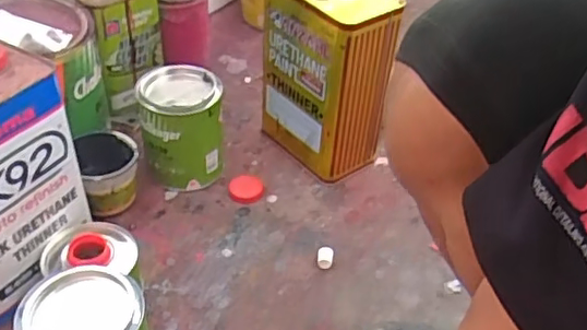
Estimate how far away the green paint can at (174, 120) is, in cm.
83.1
